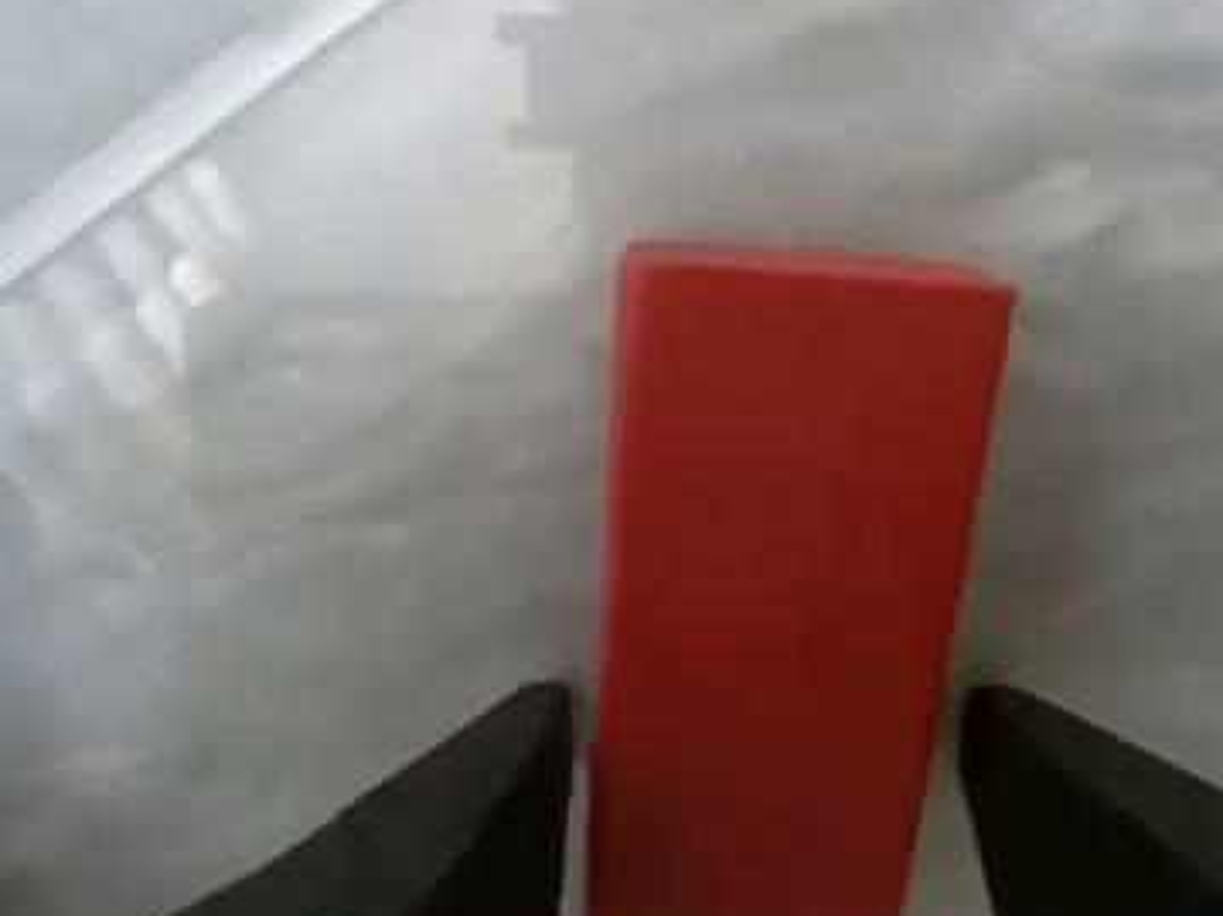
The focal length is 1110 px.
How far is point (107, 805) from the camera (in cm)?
12.5
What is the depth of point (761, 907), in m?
0.104
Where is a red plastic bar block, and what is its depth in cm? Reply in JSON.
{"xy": [812, 362], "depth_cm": 8.5}
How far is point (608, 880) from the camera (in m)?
0.103
